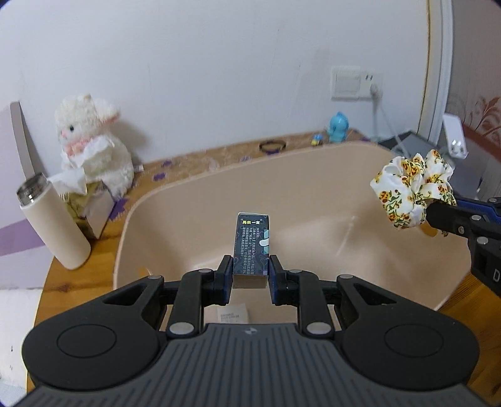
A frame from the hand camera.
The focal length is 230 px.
Measure how far the beige plastic bin at column 329, row 225 and the white flask at column 66, row 245 are from each other. A rough figure will do. Use a full sentence.
As the crow flies, the beige plastic bin at column 329, row 225 to the white flask at column 66, row 245 is 395mm.
Give your best guess for how wide the small dark printed box is. A rough figure will do. Tell me briefly.
Edge to edge, the small dark printed box spans 22mm.
Which is nearer to us in this shot, the plush lamb or the white flask? Use a full sentence.
Weighing the plush lamb against the white flask for camera distance, the nearer is the white flask.
Compare the depth of the beige plastic bin and the floral scrunchie. Which is farther? Use a full sentence.
Looking at the beige plastic bin and the floral scrunchie, the one further back is the beige plastic bin.
